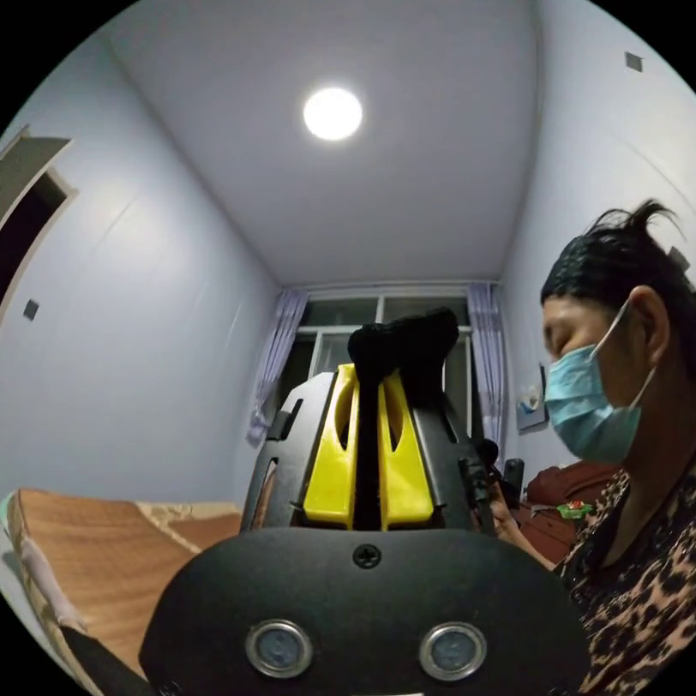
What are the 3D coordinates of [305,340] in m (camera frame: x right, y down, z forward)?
(-0.717, -0.128, 4.056)

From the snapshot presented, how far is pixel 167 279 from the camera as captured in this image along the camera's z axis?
222.1 cm

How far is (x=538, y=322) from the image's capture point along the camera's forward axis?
6.667 feet

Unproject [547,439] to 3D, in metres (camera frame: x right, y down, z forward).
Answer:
(1.881, 0.838, 1.683)

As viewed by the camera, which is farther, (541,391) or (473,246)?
(473,246)

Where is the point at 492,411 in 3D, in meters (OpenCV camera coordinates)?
(1.743, 0.754, 2.519)

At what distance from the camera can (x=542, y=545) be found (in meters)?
0.905

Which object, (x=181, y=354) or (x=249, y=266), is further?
(x=249, y=266)

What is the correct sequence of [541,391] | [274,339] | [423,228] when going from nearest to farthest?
[541,391], [423,228], [274,339]

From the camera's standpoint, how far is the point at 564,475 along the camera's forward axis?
1.211 metres

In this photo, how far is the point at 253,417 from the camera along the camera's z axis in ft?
11.398

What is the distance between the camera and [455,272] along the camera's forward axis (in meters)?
3.352

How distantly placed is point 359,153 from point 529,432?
351.6 centimetres

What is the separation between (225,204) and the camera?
2.836m

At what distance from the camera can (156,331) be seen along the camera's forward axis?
6.956 ft

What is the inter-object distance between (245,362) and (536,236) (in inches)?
165.41

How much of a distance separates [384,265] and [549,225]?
2.335m

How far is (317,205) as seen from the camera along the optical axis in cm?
279.1

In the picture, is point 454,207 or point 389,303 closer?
point 454,207

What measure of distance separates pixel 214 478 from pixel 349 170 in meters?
4.171

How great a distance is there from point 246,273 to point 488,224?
3473mm

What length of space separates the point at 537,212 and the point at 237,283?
395.6 centimetres

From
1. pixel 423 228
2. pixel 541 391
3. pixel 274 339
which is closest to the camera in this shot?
pixel 541 391
